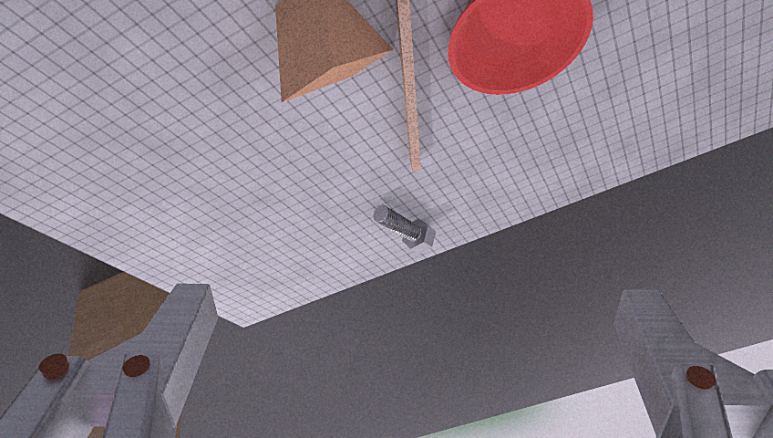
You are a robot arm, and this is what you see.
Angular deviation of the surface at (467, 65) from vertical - 33 degrees
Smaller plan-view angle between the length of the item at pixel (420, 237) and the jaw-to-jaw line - 53 degrees
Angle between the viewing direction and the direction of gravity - 56 degrees
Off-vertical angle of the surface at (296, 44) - 0 degrees
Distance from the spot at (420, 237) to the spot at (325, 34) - 32.3 centimeters
